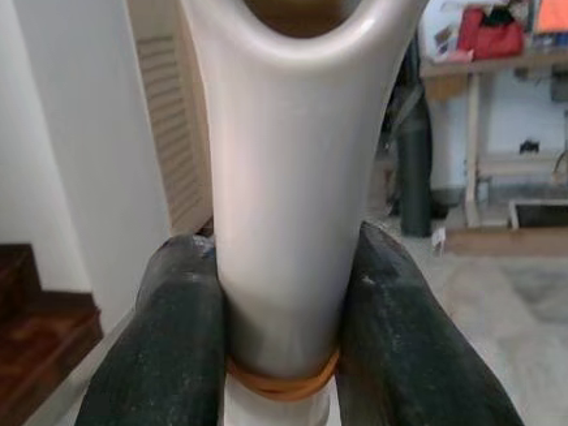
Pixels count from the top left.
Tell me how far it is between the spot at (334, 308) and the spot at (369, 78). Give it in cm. The segment joining the spot at (334, 308) and the spot at (369, 78) has a length of 3.4 cm.
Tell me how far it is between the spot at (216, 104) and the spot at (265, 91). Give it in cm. The segment joining the spot at (216, 104) and the spot at (265, 91) has a length of 0.8 cm.
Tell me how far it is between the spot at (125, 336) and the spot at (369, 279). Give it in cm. The segment joining the spot at (125, 336) and the spot at (369, 279) has a length of 3.5 cm.
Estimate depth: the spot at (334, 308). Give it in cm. The camera depth at the spot at (334, 308) is 8.0 cm.
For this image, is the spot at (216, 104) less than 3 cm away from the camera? No.
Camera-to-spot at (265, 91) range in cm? Looking through the camera, the spot at (265, 91) is about 6.1 cm away.
